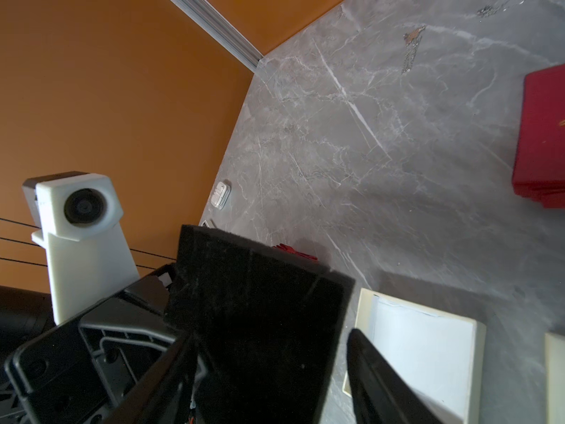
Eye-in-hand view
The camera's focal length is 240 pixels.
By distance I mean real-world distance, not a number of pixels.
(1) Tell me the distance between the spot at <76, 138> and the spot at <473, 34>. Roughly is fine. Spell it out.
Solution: Seventy-one centimetres
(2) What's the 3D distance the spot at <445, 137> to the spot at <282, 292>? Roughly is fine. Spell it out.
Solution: Twenty-five centimetres
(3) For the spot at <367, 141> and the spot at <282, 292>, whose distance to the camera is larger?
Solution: The spot at <367, 141>
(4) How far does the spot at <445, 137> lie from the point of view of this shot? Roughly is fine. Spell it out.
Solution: Twenty-five centimetres
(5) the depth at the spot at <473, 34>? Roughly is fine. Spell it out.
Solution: Twenty-six centimetres
